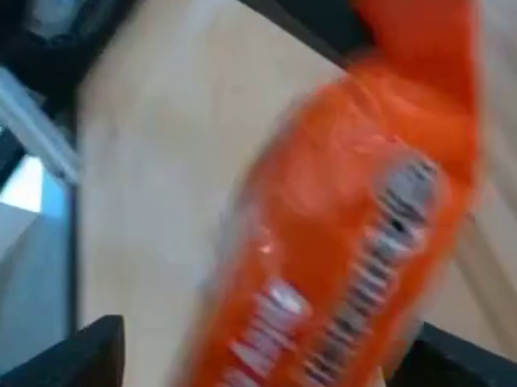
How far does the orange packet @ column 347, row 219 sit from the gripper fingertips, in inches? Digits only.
1.8

